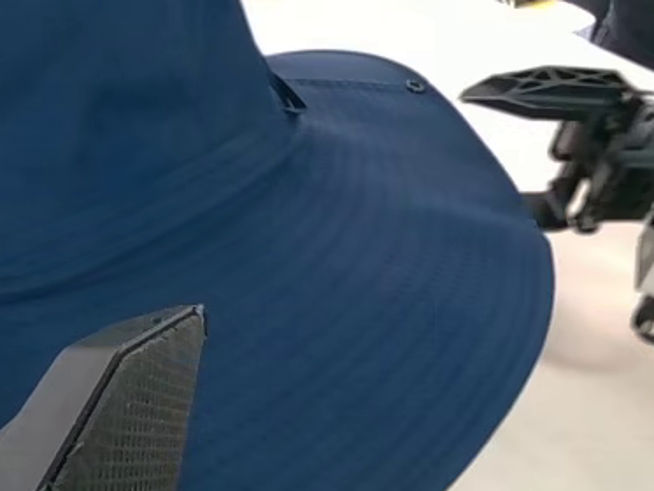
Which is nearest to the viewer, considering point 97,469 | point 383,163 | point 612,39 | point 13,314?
point 97,469

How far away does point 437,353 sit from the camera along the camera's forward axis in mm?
192

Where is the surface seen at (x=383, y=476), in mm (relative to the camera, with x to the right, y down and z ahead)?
(13, 55, 162)

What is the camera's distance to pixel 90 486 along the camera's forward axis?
67 mm

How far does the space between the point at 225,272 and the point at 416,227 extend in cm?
7.0

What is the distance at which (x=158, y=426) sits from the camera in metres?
0.085

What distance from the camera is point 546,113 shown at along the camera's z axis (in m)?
0.318

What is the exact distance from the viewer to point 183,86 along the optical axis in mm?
216

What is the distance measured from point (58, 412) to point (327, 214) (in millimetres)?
171

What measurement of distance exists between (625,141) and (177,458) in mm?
276

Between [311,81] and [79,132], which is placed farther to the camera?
[311,81]

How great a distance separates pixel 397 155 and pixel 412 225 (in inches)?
2.18

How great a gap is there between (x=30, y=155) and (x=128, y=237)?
34mm

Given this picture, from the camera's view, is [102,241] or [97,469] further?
[102,241]

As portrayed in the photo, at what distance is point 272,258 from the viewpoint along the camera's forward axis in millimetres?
216

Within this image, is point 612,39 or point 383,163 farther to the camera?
point 612,39

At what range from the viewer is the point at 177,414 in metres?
0.094

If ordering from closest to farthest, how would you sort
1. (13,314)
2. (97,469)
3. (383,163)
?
(97,469), (13,314), (383,163)

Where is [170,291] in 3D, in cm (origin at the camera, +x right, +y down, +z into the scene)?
(-4.5, 1.4, 20.2)

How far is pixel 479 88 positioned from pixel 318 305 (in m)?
0.170

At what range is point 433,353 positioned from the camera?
0.630 feet

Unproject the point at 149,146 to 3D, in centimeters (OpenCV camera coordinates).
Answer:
(-5.3, -2.9, 21.1)

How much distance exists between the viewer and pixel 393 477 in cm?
16.2
